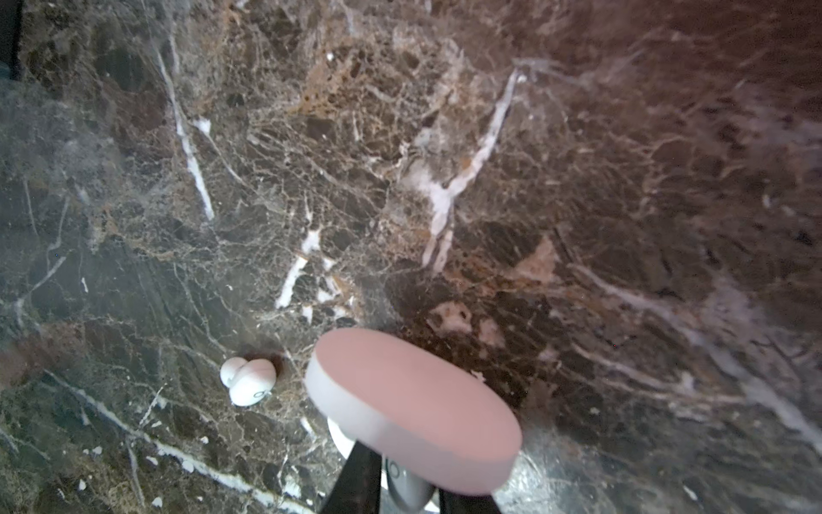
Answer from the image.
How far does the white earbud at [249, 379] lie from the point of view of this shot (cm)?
The distance from the camera to the white earbud at [249, 379] is 12.3 centimetres.

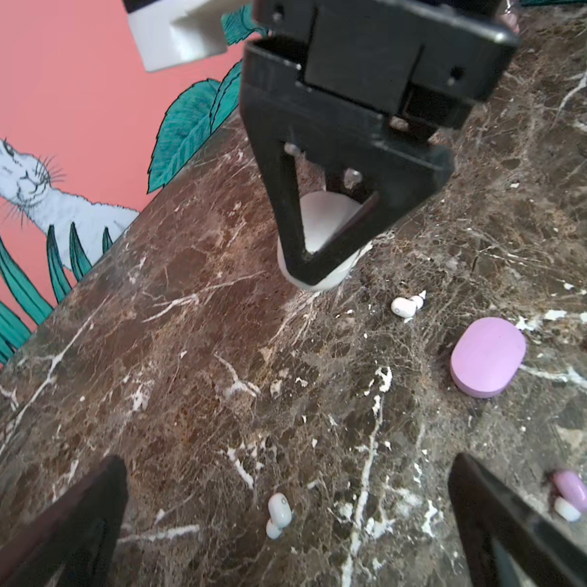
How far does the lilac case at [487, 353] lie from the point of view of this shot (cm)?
The distance from the camera to the lilac case at [487, 353] is 24.7 centimetres.

